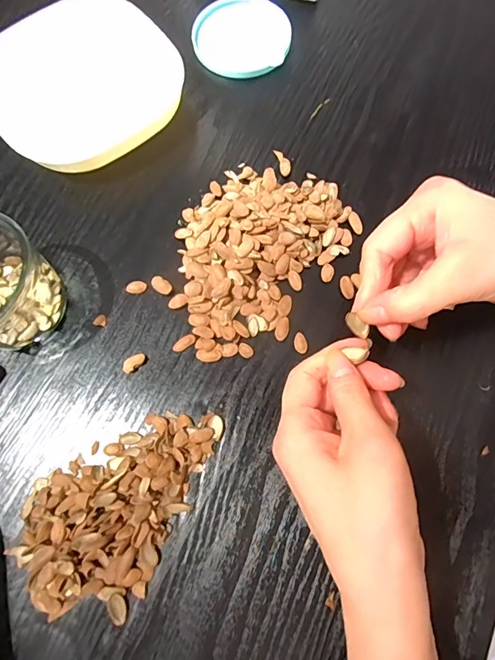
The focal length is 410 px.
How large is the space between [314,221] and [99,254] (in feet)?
0.518

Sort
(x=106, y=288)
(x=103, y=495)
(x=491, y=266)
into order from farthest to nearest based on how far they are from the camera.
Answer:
(x=106, y=288) > (x=103, y=495) > (x=491, y=266)

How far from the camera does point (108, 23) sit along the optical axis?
323 mm

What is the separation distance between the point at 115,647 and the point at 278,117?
14.68 inches

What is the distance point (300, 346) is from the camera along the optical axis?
0.275 metres

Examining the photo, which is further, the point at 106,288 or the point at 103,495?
the point at 106,288

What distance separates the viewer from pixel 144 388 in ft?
0.907

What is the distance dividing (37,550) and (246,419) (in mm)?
140

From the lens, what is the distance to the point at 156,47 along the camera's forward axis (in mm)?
317

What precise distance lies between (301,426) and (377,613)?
8.2 cm

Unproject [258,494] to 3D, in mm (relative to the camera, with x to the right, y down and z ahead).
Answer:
(7, 101, 255)

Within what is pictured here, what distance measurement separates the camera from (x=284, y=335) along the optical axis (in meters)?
0.277

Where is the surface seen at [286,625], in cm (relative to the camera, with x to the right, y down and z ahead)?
(2.2, 16.6, 23.4)

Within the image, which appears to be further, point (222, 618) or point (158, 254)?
point (158, 254)

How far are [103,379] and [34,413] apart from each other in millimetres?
48

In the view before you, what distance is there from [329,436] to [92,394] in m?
0.159

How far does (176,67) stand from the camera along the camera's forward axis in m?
0.316

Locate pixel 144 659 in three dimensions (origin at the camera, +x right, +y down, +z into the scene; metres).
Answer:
(-0.056, 0.180, 0.232)

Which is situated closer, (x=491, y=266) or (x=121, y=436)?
(x=491, y=266)

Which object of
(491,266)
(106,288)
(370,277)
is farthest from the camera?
(106,288)

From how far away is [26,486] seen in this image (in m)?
0.263

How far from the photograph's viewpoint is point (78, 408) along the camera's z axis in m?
0.275

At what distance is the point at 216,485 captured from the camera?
0.843 ft
